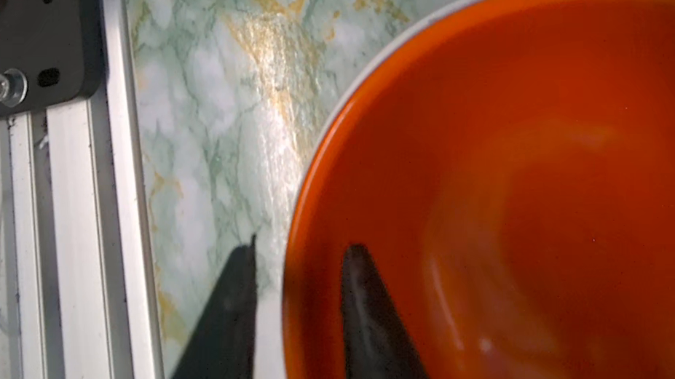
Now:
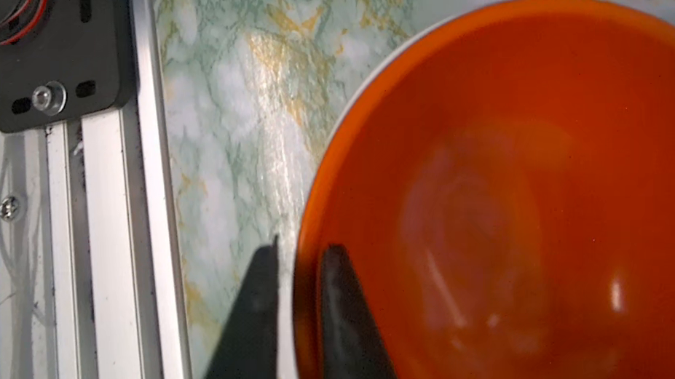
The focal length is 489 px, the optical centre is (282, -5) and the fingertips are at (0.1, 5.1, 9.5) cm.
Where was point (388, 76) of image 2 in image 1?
[390, 67]
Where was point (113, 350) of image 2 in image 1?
[81, 363]
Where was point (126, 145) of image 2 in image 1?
[94, 139]
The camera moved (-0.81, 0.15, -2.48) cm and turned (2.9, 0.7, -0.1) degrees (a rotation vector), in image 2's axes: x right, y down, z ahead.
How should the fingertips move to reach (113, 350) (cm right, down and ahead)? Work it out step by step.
Same point in image 1: (81, 363)
Lens distortion: small
Without the rotation = (81, 363) rotated by (-2.9, -0.7, 0.1) degrees = (65, 405)
Disparity in y = 405 − 350 = 55 px
Pixels from centre = 405 − (-5) = 410 px
Depth = (focal length × move down − pixels from centre × move ahead) / disparity = (489 × 0.15 − 410 × (-2.48)) / 55 = (73.35 − (-1016.8)) / 55 = 1090.15 / 55 = 19.8 cm
Right of the camera ≈ -6.9 cm
Down from the camera ≈ 13.5 cm
From the fingertips = (right, down, depth) − fingertips = (-6.9, 13.5, 19.8) − (0.1, 5.1, 9.5) = (-7.0, 8.4, 10.3) cm
Between the fingers? no
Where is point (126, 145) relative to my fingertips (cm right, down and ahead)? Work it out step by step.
Same point in image 1: (94, 139)
Lens distortion: small
Without the rotation = (94, 139) rotated by (-2.9, -0.7, 0.1) degrees = (84, 167)
Disparity in x = 84 − 126 = -42 px
Pixels from centre = 84 − 282 = -198 px
Depth = (focal length × move right − pixels from centre × move ahead) / disparity = (489 × (-0.81) − (-198) × (-2.48)) / (-42) = (-396.09 − 491.04) / (-42) = -887.13 / (-42) = 21.1 cm
Right of the camera ≈ -6.8 cm
Down from the camera ≈ 6.0 cm
From the fingertips = (right, down, depth) − fingertips = (-6.8, 6.0, 21.1) − (0.1, 5.1, 9.5) = (-6.9, 0.9, 11.6) cm
Between the fingers? no
